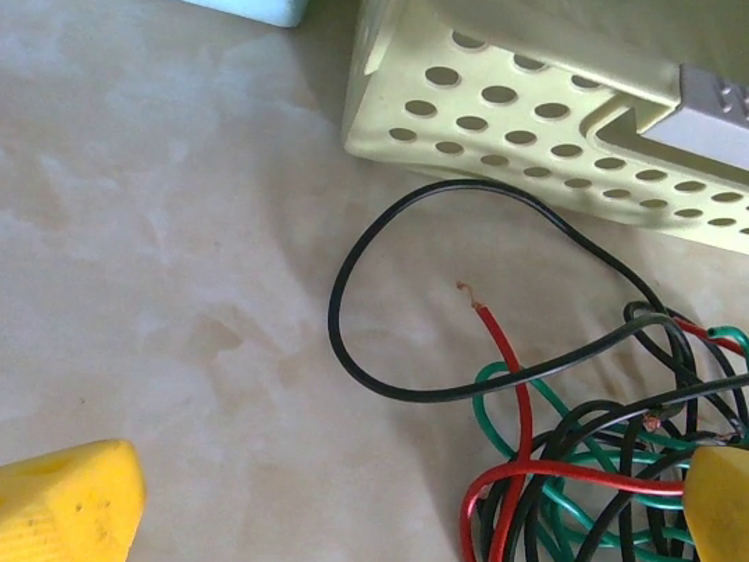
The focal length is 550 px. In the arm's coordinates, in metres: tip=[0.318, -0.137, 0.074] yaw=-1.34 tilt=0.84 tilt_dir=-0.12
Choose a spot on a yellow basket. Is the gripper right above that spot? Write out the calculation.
Yellow basket: at (557, 88)
Going straight down, the gripper lands at: (332, 464)
Error right in the picture ≈ 0.033 m
Error up in the picture ≈ 0.083 m
Picture right, in the arm's axes = (cos(yaw), sin(yaw)) = (cos(-1.34), sin(-1.34)) = (0.229, -0.973)
Picture up, in the arm's axes = (-sin(yaw), cos(yaw)) = (0.973, 0.229)
Move = error right · picture right + error up · picture up = 0.033 · (0.229, -0.973) + 0.083 · (0.973, 0.229) = (0.088, -0.013) m
Target = tip + move = (0.318, -0.137) + (0.088, -0.013) = (0.406, -0.150) m
Length of the move = √(0.088² + (-0.013)²) = 0.089 m
Lined up (within 0.02 m)? 0.089 ≥ 0.02, so no
